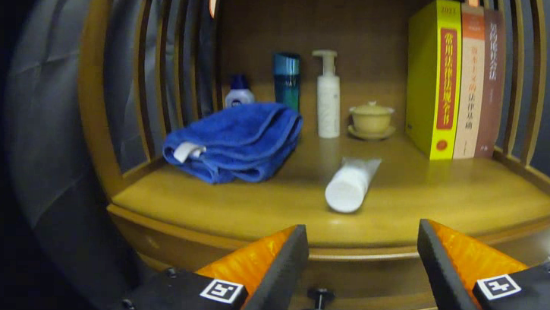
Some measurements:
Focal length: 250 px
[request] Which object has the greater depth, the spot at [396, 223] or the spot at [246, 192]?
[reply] spot at [246, 192]
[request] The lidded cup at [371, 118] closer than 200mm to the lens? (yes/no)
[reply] no
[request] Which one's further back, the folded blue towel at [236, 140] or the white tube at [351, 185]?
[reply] folded blue towel
